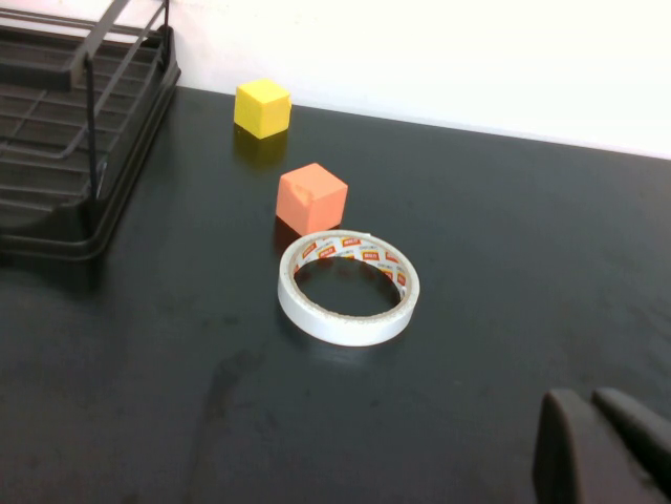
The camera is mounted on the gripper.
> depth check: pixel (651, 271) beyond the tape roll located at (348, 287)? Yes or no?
yes
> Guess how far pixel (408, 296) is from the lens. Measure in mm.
~425 millimetres
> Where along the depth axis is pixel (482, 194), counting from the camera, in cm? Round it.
~58 centimetres
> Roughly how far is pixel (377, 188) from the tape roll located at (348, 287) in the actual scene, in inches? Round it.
~5 inches
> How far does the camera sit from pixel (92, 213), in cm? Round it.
~42 centimetres
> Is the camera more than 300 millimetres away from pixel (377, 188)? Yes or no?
yes
